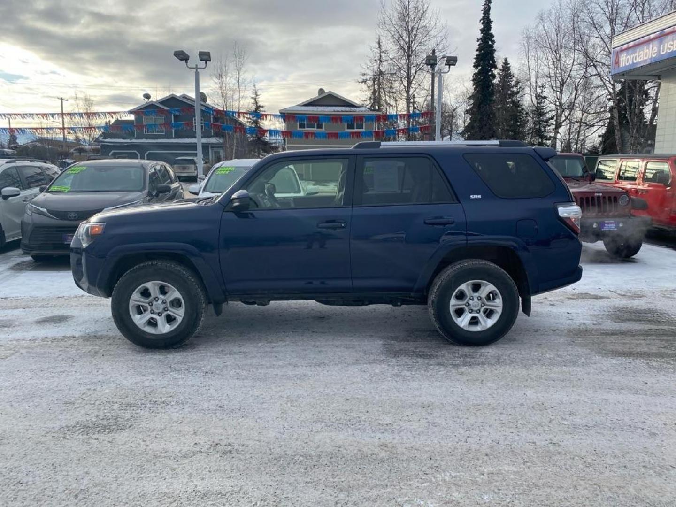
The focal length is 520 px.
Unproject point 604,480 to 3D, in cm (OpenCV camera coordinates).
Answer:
(146, 125, 286)

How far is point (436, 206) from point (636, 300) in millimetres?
3625

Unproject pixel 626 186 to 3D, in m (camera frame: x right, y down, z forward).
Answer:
(6.20, -1.44, 11.23)

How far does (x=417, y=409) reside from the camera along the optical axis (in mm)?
3686

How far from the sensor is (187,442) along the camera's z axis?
327 cm

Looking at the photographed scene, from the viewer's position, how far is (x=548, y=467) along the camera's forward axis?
9.77ft

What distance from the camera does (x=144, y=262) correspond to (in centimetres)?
483

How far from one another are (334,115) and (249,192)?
3662 cm

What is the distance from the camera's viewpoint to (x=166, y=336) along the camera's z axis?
4793 millimetres

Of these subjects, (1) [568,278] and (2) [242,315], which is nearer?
(1) [568,278]

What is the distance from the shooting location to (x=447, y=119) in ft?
137

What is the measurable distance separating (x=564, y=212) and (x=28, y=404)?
15.4 feet

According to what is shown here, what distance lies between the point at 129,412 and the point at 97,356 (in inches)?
52.6

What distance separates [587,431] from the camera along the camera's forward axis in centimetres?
338

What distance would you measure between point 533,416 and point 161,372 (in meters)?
2.93

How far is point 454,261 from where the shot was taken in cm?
493

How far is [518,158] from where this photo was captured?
496 centimetres

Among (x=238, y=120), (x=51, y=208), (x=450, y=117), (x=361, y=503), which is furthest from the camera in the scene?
(x=450, y=117)

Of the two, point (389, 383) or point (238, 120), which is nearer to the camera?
point (389, 383)

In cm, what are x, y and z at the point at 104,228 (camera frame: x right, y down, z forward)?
(-214, -23, 478)

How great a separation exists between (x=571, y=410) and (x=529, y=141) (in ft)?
129

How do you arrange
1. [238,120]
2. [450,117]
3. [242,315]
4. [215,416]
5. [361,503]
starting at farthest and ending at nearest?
1. [450,117]
2. [238,120]
3. [242,315]
4. [215,416]
5. [361,503]
